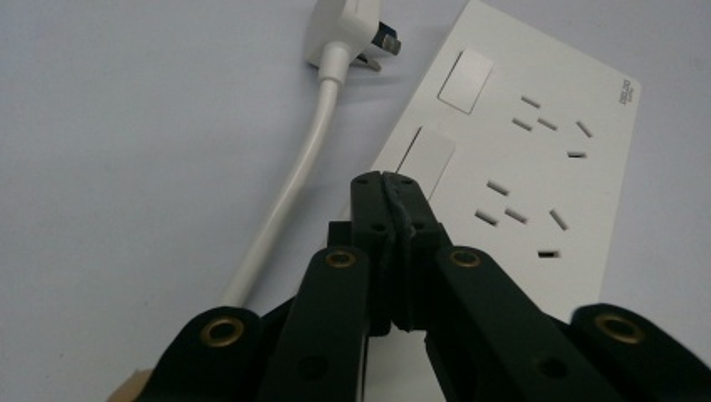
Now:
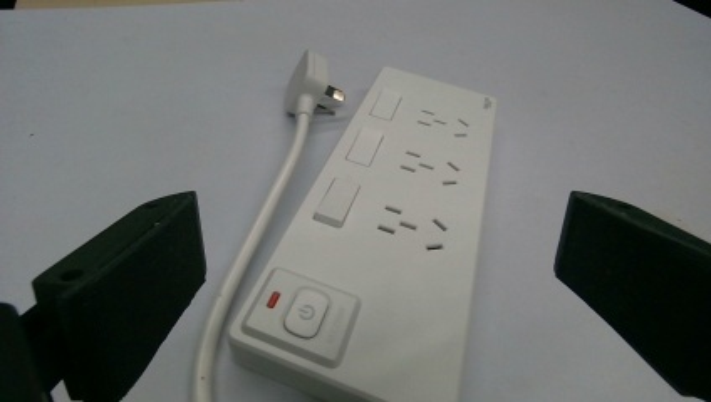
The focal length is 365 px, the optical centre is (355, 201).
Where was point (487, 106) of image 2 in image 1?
[625, 98]
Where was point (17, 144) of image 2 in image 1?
out of view
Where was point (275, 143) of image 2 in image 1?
[284, 116]
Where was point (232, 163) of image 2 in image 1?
[214, 147]
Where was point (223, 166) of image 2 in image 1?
[201, 152]
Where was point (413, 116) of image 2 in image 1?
[507, 108]
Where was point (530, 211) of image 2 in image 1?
[647, 283]
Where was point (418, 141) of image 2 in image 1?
[509, 162]
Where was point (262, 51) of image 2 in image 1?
out of view
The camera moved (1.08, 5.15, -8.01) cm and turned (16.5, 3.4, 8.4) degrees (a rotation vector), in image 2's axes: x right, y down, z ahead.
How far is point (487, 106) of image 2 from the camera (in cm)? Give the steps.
Match in image 1: (625, 98)
Lens distortion: small
Corrected for the turn = (625, 98) rotated by (-16.5, -3.4, -8.4) degrees = (572, 174)
Disparity in x = 572 − 487 = 85 px
Pixels from centre = 572 − 355 = 217 px
Depth = (focal length × move right − pixels from centre × move ahead) ÷ disparity = (365 × 1.08 − 217 × (-8.01)) ÷ 85 = (394.2 − (-1738.17)) ÷ 85 = 2132.37 ÷ 85 = 25.1 cm
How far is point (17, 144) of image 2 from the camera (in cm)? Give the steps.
Match in image 1: out of view, so can't triangulate
Depth by eye ≈ 20.7 cm
